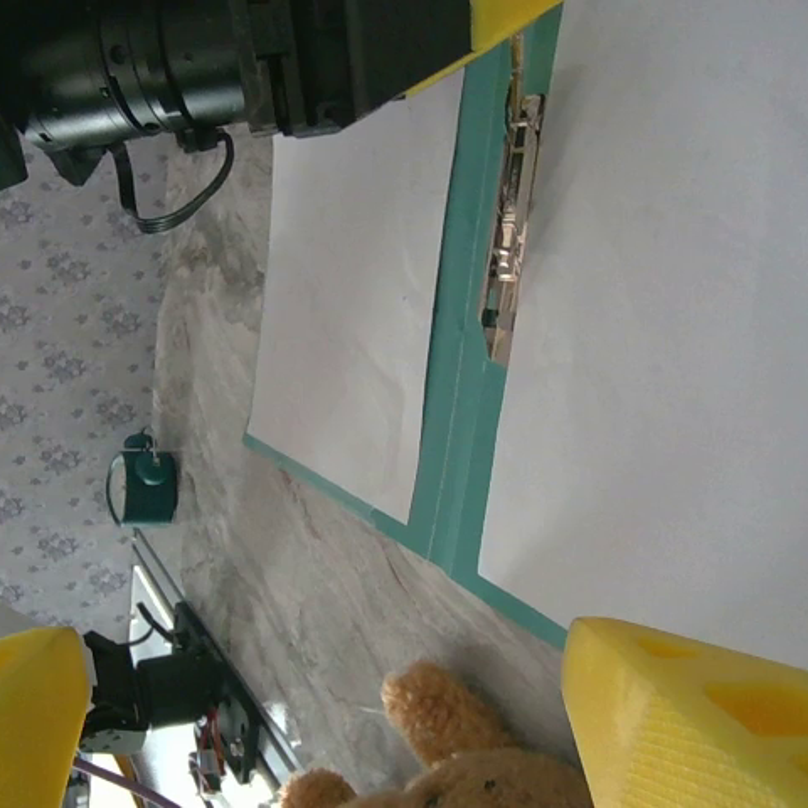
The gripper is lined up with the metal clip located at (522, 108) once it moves 87 mm right and 67 mm up.
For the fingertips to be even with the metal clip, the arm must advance 233 mm.
